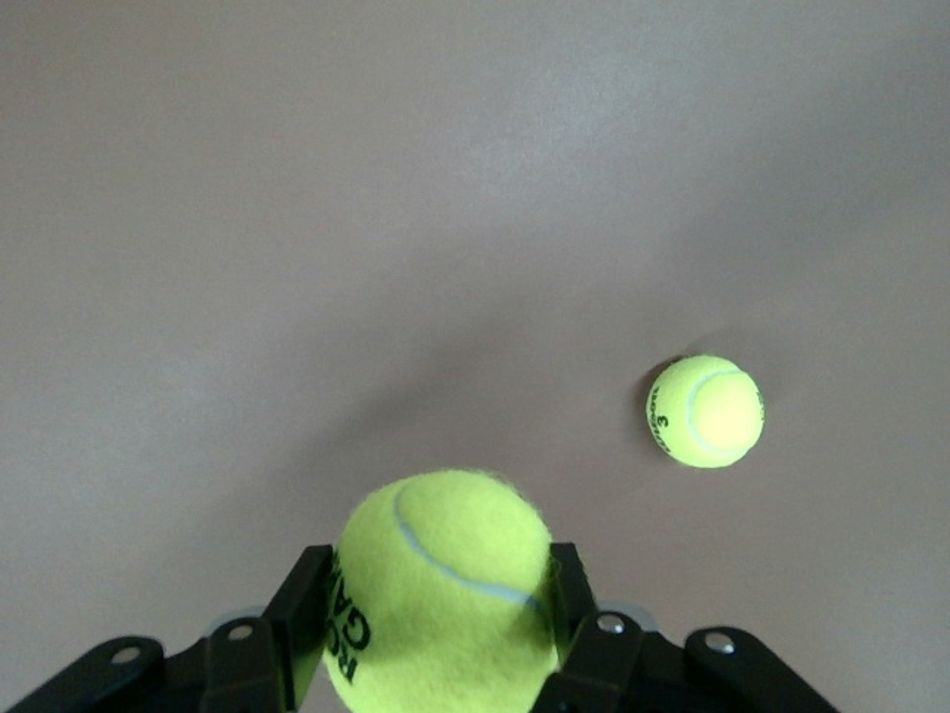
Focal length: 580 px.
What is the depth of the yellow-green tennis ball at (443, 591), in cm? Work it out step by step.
Physical size ≈ 5.4 cm
Endpoints: (331, 591), (548, 591)
Size in pixels = 548 - 331 = 217 px
Depth = focal length × physical size / size in pixels = 580 × 5.4 / 217 = 14.4 cm
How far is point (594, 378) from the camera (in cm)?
38.5
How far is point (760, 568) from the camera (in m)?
0.414
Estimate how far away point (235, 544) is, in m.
0.426
